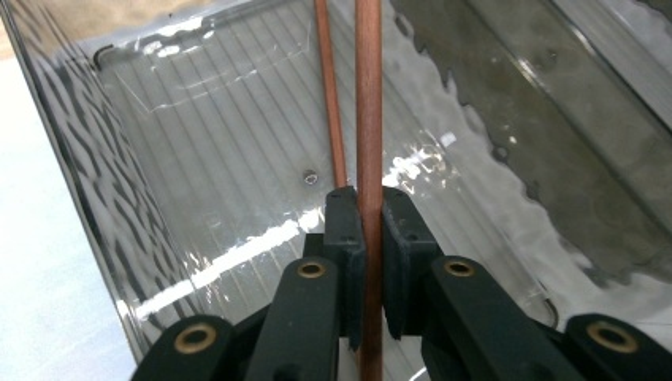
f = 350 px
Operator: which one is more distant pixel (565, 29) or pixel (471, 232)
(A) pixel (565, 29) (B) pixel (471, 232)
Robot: B
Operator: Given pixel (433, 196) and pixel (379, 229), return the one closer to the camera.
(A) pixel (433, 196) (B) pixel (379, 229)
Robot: B
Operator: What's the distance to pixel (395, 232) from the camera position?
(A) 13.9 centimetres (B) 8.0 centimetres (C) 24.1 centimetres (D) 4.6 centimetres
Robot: B
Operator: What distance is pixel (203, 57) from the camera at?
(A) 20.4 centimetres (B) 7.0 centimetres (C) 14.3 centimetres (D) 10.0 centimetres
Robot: A
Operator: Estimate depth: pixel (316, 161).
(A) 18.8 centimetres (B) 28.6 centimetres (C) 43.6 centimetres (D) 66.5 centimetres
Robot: A
